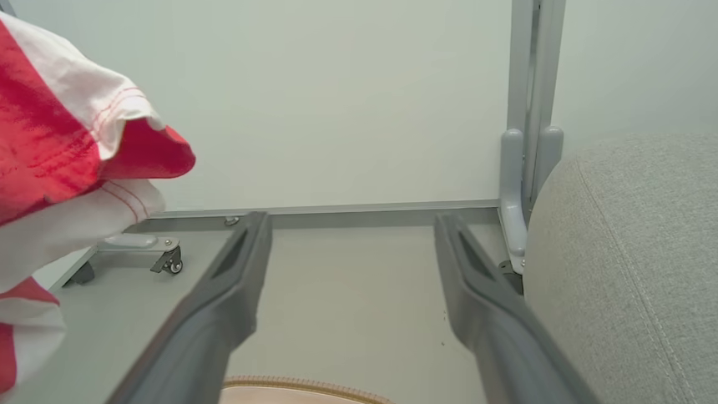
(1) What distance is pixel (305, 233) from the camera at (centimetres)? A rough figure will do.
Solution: 105
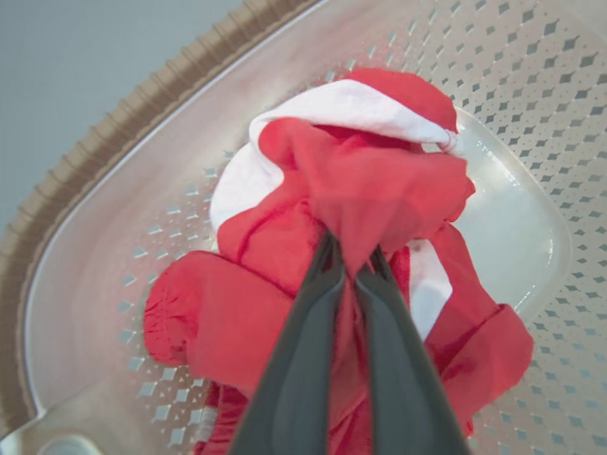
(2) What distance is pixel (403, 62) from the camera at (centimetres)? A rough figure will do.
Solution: 20
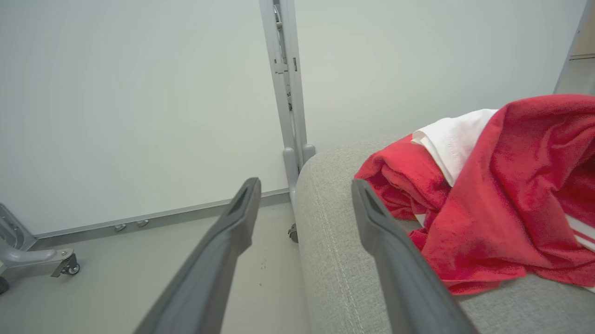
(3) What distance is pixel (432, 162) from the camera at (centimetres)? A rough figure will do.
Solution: 21
